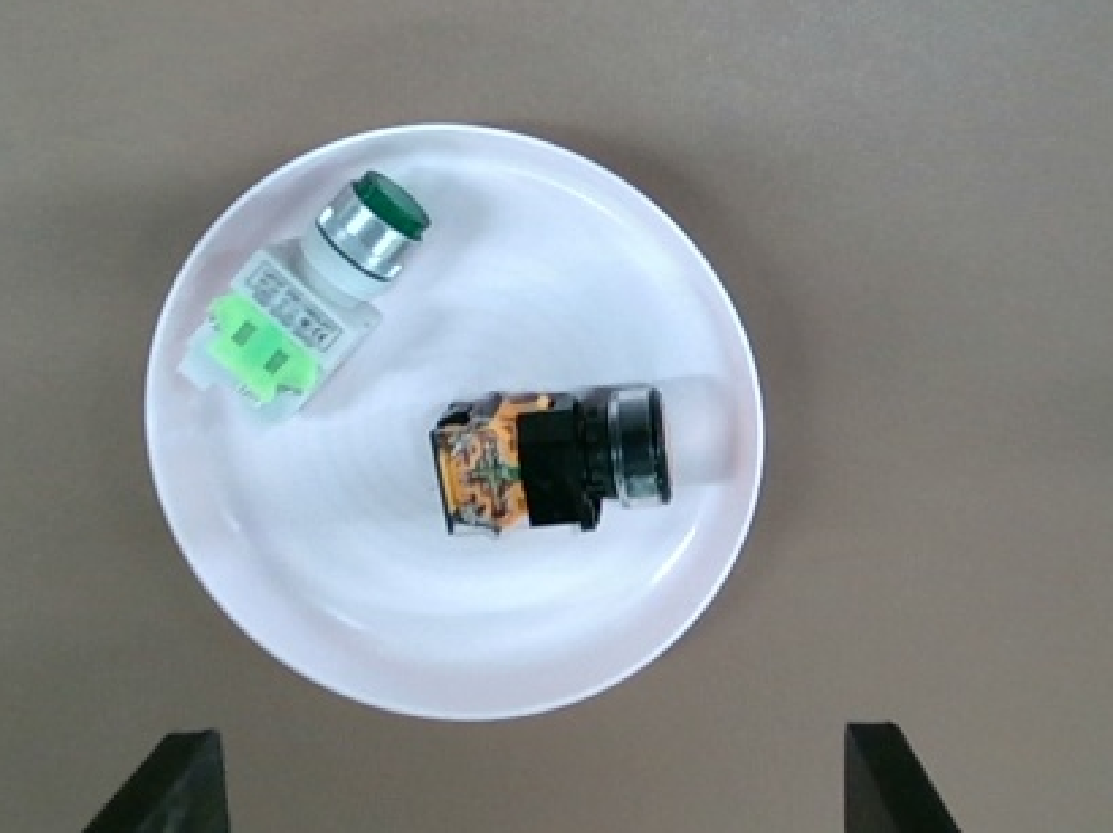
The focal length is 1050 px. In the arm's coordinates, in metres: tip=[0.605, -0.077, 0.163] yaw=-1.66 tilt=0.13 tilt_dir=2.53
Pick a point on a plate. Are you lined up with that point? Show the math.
Plate: pixel (552, 278)
Where the gripper would land: (590, 462)
Error right in the picture ≈ -0.011 m
Error up in the picture ≈ 0.049 m
Picture right, in the arm's axes = (cos(yaw), sin(yaw)) = (cos(-1.66), sin(-1.66)) = (-0.089, -0.996)
Picture up, in the arm's axes = (-sin(yaw), cos(yaw)) = (0.996, -0.089)
Move = error right · picture right + error up · picture up = -0.011 · (-0.089, -0.996) + 0.049 · (0.996, -0.089) = (0.050, 0.007) m
New position = tip + move = (0.605, -0.077) + (0.050, 0.007) = (0.655, -0.070) m
Distance to move = √(0.050² + 0.007²) = 0.050 m
Lined up (within 0.02 m)? 0.050 ≥ 0.02, so no
